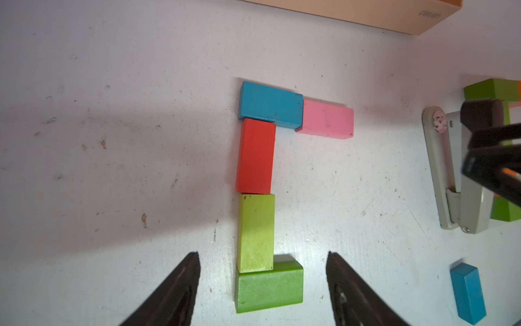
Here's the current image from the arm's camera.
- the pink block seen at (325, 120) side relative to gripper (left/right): right
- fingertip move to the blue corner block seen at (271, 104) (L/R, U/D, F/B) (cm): 0.9 right, 5.6 up and 10.4 forward
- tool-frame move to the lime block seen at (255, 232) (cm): 0.5 left, 3.1 down and 4.8 forward
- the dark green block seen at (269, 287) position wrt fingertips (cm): 0.7 right, 7.1 down and 2.9 forward
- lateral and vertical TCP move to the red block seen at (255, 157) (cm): 0.5 left and 2.0 up
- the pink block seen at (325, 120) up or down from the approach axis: up
